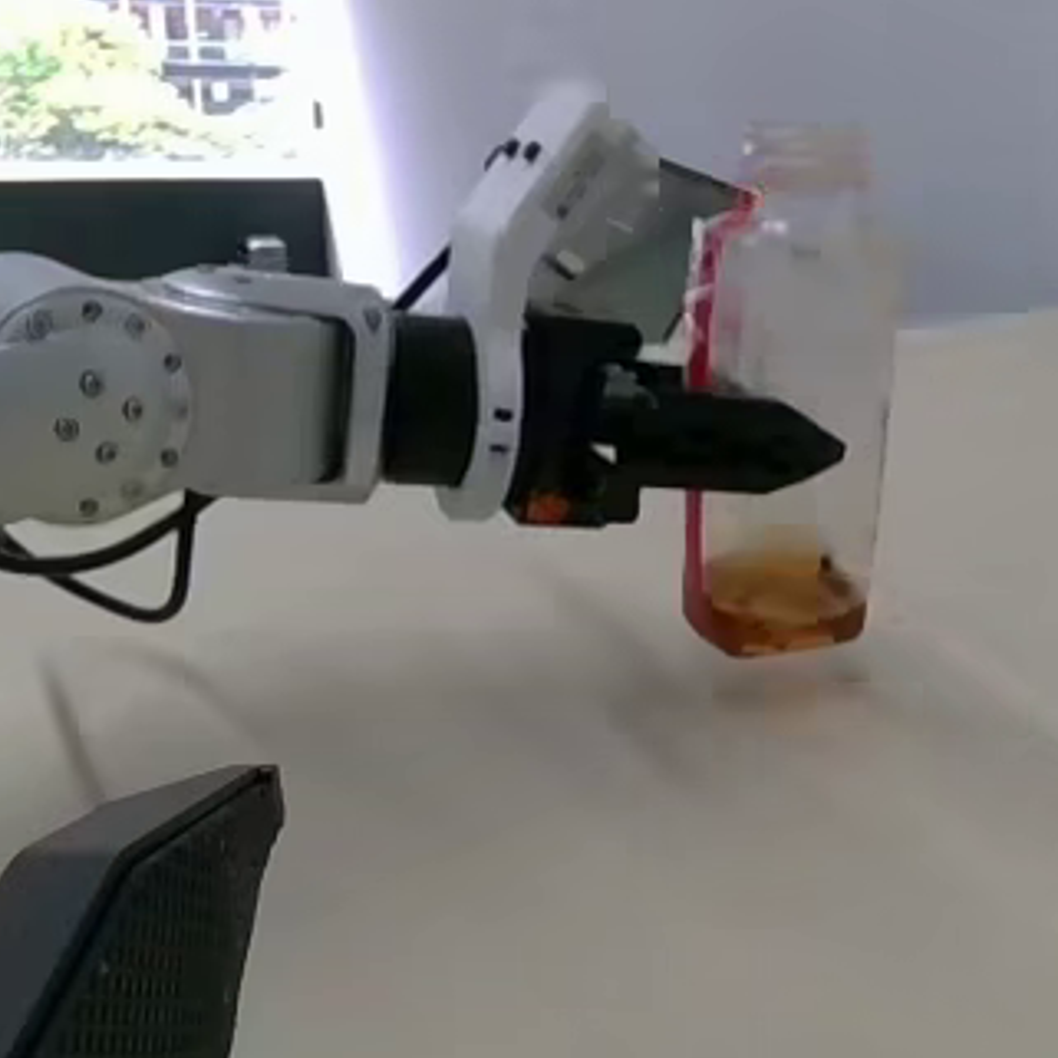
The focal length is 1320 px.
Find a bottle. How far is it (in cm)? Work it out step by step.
Location: (792, 301)
Opposite edges: (785, 652), (798, 128)
Span in pixels = sqrt((798 - 785)^2 + (652 - 128)^2) = 524 px
Real span: about 16.4 cm
Depth = focal length * real span / span in pixels = 1320 * 16.4 / 524 = 41.3 cm
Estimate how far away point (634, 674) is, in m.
0.46
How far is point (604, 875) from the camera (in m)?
0.37
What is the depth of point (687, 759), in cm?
41.9
